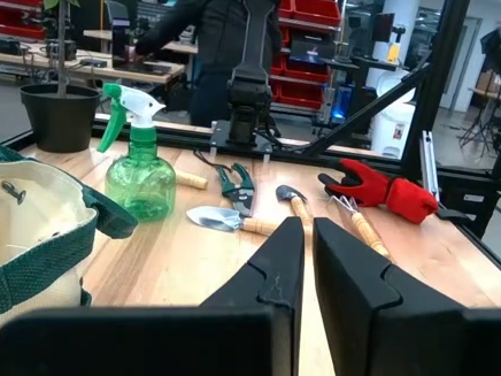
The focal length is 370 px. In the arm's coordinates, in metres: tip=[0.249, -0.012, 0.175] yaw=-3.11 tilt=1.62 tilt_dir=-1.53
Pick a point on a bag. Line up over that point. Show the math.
Bag: at (5, 219)
Spot straight below the gripper: below the picture
Offset right in the picture ≈ -0.189 m
Offset up in the picture ≈ 0.138 m
Picture right, in the arm's axes = (cos(yaw), sin(yaw)) = (cos(-3.11), sin(-3.11)) = (-1.000, -0.032)
Picture up, in the arm's axes = (-sin(yaw), cos(yaw)) = (0.032, -1.000)
Move = offset right * picture right + offset up * picture up = -0.189 * (-1.000, -0.032) + 0.138 * (0.032, -1.000) = (0.193, -0.132) m
Target = tip + move = (0.249, -0.012) + (0.193, -0.132) = (0.442, -0.144) m
Length of the move = sqrt(0.193^2 + (-0.132)^2) = 0.234 m
Already lined up (within 0.02 m)? 0.234 >= 0.02, so no
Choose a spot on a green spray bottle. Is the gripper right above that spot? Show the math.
Green spray bottle: at (140, 175)
Spot straight below the gripper: below the picture
Offset right in the picture ≈ -0.160 m
Offset up in the picture ≈ 0.332 m
Picture right, in the arm's axes = (cos(yaw), sin(yaw)) = (cos(-3.11), sin(-3.11)) = (-1.000, -0.032)
Picture up, in the arm's axes = (-sin(yaw), cos(yaw)) = (0.032, -1.000)
Move = offset right * picture right + offset up * picture up = -0.160 * (-1.000, -0.032) + 0.332 * (0.032, -1.000) = (0.171, -0.327) m
Target = tip + move = (0.249, -0.012) + (0.171, -0.327) = (0.420, -0.339) m
Length of the move = sqrt(0.171^2 + (-0.327)^2) = 0.369 m
Lined up (within 0.02 m)? 0.369 >= 0.02, so no
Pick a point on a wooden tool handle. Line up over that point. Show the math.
Wooden tool handle: at (261, 227)
Spot straight below the gripper: below the picture
Offset right in the picture ≈ -0.003 m
Offset up in the picture ≈ 0.341 m
Picture right, in the arm's axes = (cos(yaw), sin(yaw)) = (cos(-3.11), sin(-3.11)) = (-1.000, -0.032)
Picture up, in the arm's axes = (-sin(yaw), cos(yaw)) = (0.032, -1.000)
Move = offset right * picture right + offset up * picture up = -0.003 * (-1.000, -0.032) + 0.341 * (0.032, -1.000) = (0.014, -0.341) m
Target = tip + move = (0.249, -0.012) + (0.014, -0.341) = (0.263, -0.353) m
Length of the move = sqrt(0.014^2 + (-0.341)^2) = 0.341 m
Already lined up (within 0.02 m)? 0.341 >= 0.02, so no
